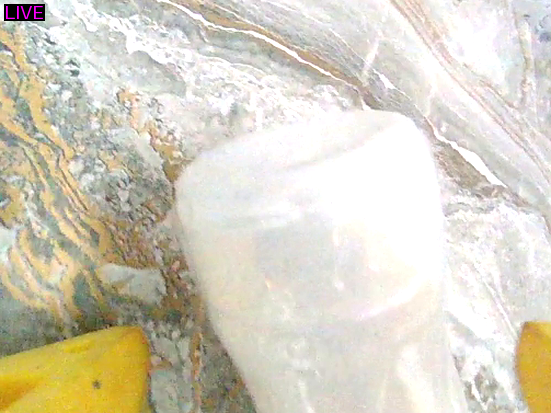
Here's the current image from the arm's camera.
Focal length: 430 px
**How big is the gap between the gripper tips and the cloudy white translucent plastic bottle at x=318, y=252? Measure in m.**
0.034 m.

